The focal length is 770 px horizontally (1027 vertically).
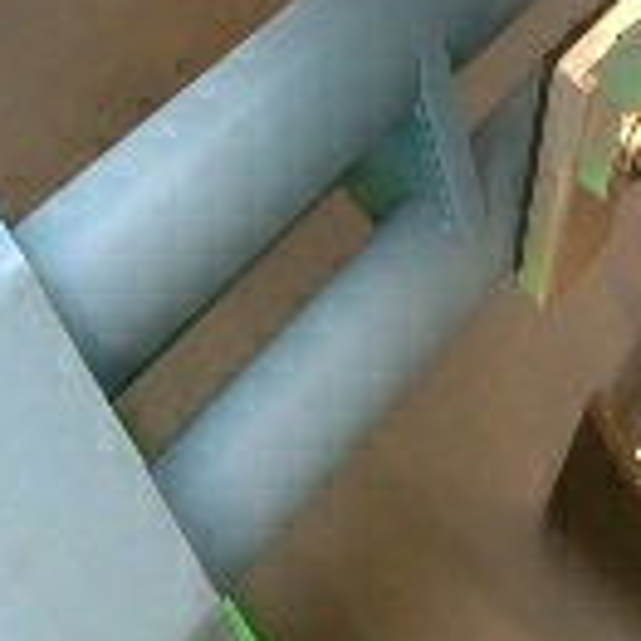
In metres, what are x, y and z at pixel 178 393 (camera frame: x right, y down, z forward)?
(-0.058, 0.023, 0.325)

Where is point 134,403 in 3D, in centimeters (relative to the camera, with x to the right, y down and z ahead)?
(-7.6, 2.6, 32.5)

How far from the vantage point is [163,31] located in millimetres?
355

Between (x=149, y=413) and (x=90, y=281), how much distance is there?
22.9cm

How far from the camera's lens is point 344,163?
119mm

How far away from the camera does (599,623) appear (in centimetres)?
27.5

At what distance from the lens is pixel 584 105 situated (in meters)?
0.11

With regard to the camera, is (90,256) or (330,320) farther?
(330,320)

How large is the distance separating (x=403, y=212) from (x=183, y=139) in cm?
4.5

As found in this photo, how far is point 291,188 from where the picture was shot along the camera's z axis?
112mm

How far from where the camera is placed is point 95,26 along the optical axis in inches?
13.43

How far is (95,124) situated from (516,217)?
0.25 metres

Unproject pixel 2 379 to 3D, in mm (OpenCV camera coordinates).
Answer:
(-36, 5, 91)

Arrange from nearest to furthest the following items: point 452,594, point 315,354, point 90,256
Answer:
point 90,256
point 315,354
point 452,594

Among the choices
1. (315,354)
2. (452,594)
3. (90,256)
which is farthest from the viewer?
(452,594)

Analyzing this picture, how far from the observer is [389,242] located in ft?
0.44

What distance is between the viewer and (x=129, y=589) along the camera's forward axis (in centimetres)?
9.8

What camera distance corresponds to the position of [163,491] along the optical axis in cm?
11.4

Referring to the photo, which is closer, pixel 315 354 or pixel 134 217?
pixel 134 217

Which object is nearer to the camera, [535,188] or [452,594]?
[535,188]

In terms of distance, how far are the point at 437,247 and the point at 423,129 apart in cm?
1.6

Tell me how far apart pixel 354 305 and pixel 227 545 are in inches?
1.38

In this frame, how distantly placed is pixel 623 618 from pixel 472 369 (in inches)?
3.67
